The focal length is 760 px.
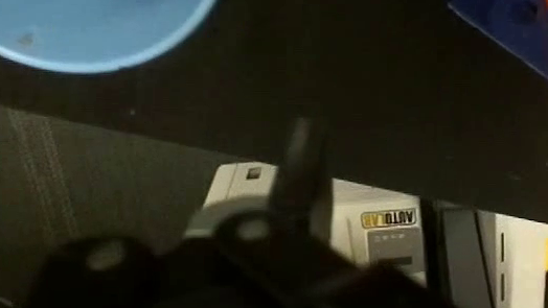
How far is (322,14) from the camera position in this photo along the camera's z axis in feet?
1.161

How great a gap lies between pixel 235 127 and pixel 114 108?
59 mm

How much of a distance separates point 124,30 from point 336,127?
0.520 feet

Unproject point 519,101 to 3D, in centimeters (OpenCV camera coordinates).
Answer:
(12.0, -2.5, 36.1)

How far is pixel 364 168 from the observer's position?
393mm

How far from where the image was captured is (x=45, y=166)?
161.3 cm

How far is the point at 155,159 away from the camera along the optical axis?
1.570m

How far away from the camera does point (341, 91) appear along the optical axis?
0.373 meters

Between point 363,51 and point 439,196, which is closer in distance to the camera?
point 363,51

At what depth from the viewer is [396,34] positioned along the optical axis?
1.160 feet

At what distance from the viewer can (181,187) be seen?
5.236ft

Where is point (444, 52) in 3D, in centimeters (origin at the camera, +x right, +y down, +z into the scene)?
(8.1, -4.8, 35.4)

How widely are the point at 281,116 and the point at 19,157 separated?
4.321 feet

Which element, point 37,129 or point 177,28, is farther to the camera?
point 37,129

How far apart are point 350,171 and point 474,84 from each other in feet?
0.261

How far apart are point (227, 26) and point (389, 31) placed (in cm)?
7.6

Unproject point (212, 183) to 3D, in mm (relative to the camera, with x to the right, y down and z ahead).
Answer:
(-112, 55, 1536)

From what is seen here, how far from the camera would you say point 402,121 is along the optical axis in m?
0.376

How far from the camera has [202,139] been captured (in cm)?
39.8

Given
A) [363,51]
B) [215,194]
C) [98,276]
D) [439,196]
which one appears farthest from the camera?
[215,194]

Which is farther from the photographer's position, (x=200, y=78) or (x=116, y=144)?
(x=116, y=144)

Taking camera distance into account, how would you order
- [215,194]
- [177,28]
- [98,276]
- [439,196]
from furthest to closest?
[215,194]
[439,196]
[177,28]
[98,276]

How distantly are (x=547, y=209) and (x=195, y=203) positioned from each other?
126.1 cm
